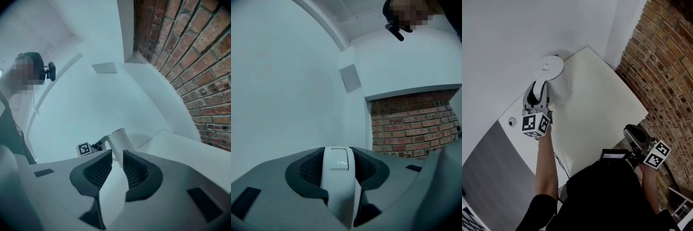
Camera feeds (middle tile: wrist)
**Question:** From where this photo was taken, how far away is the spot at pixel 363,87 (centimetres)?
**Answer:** Looks like 60.7 centimetres.

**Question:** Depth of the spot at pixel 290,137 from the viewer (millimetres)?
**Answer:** Looks like 171 millimetres.

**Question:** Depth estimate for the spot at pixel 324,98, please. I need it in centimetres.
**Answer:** Approximately 34.4 centimetres.

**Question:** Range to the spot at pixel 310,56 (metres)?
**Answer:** About 0.262 metres from the camera.

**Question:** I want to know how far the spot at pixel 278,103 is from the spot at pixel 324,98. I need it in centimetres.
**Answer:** Looks like 22.5 centimetres.

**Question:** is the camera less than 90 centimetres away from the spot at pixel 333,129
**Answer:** Yes.

